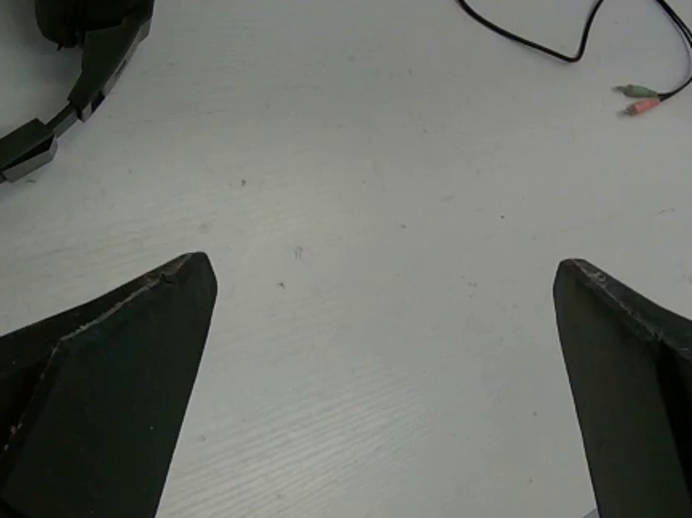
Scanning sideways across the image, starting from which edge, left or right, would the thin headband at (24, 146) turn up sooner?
left
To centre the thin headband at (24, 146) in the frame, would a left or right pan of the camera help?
left
